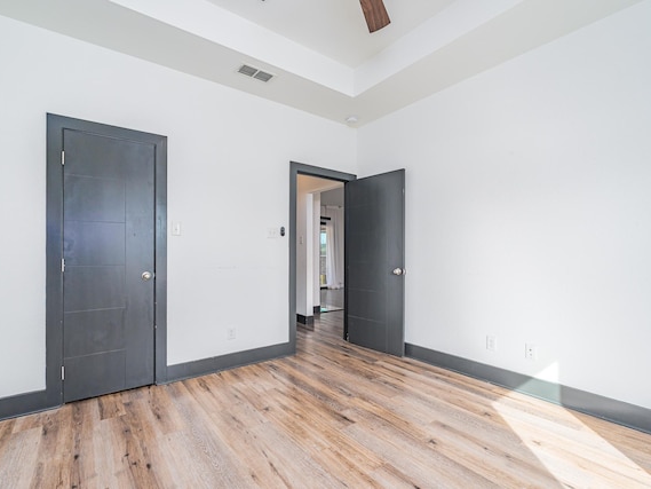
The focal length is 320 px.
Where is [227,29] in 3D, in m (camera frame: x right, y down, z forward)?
(-0.79, -1.72, 2.57)

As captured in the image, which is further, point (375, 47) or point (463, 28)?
point (375, 47)

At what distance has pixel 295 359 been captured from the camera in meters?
3.46

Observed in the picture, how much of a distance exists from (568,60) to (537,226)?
49.1 inches

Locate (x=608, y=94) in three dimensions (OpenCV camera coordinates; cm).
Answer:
(196, -104, 226)

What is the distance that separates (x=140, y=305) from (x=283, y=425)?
1.56 meters

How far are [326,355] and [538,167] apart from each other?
8.83 feet

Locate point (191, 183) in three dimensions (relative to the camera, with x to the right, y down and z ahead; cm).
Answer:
(-124, -56, 296)

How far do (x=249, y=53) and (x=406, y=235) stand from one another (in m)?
2.33

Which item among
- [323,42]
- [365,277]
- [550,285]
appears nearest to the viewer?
[550,285]

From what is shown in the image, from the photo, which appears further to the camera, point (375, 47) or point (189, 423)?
point (375, 47)

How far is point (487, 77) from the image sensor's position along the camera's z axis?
2.90 m

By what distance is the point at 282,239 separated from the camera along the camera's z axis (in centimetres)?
358

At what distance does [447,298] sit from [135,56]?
3547mm

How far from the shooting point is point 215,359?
3049 millimetres

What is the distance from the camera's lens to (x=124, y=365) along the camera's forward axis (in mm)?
2607

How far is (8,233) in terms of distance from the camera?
221 cm

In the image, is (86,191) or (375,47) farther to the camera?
(375,47)

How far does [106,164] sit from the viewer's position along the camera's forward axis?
8.38ft

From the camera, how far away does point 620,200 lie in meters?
2.21

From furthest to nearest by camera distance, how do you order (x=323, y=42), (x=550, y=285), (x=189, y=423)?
1. (x=323, y=42)
2. (x=550, y=285)
3. (x=189, y=423)

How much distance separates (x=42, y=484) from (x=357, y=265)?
318 cm

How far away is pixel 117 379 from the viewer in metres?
2.58
